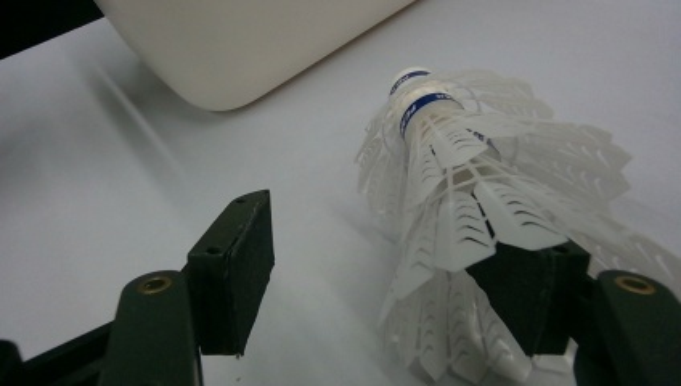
(1) Quick one: depth of the point at <437, 275>?
A: 12 cm
B: 27 cm
C: 6 cm
Solution: A: 12 cm
(2) Find the distance between the point at <252, 195> and the point at <545, 18>.
A: 21 cm
B: 35 cm
C: 13 cm
D: 8 cm
Solution: A: 21 cm
(3) Report the point-to-point distance between the point at <437, 275> and the point at <611, 351>.
A: 4 cm
B: 7 cm
Solution: B: 7 cm
